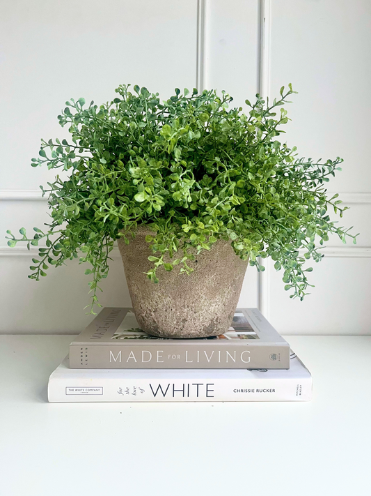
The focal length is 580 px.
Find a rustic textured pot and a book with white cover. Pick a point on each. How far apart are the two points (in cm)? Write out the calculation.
Rustic textured pot: at (184, 291), depth ≈ 68.8 cm
Book with white cover: at (182, 384), depth ≈ 66.3 cm
Difference across the image ≈ 10.5 cm
Depth difference = 68.8 − 66.3 = 2.5 cm
Straight-line distance = √(difference across the image² + depth difference²) = √(10.5² + 2.5²) = 10.8 cm
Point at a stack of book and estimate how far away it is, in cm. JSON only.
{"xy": [179, 364], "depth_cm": 68.3}
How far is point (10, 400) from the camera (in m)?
0.668
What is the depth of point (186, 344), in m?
0.683
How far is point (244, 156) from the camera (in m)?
0.667
